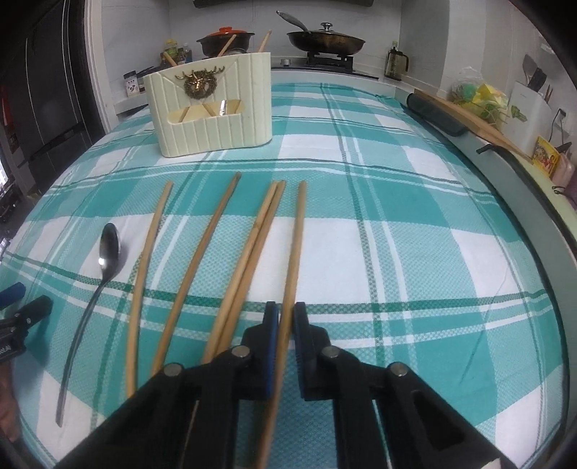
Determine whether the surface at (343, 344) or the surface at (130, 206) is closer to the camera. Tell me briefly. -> The surface at (343, 344) is the nearer one.
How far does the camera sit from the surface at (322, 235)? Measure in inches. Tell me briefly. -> Maybe 6.3 in.
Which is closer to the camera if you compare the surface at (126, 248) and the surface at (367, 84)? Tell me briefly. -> The surface at (126, 248) is nearer.
